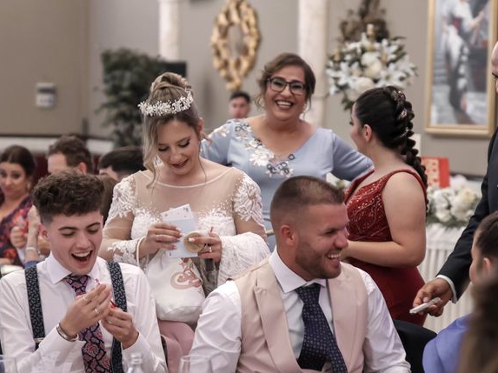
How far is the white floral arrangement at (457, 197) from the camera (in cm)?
545.7
